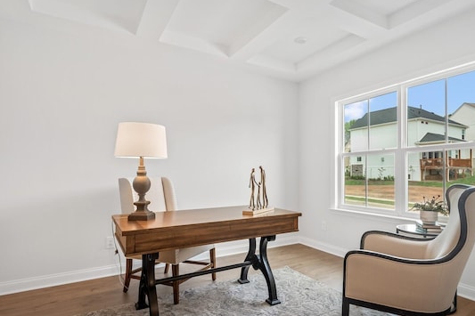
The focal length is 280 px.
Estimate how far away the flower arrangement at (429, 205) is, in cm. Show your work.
Edge pixels: (411, 207), (447, 212)
Real size ~ 32.9 cm
Apparent size = sqrt((447 - 411)**2 + (212 - 207)**2) = 36 px
Distance = focal length * real size / apparent size = 280 * 32.9 / 36 = 255.9 cm
